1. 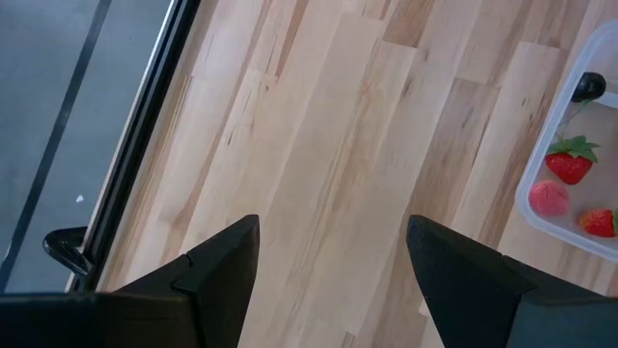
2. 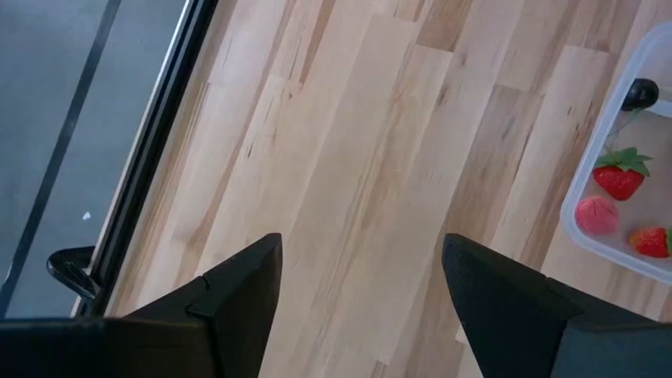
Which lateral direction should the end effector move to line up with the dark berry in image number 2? right
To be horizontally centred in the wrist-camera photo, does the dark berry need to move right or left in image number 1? left
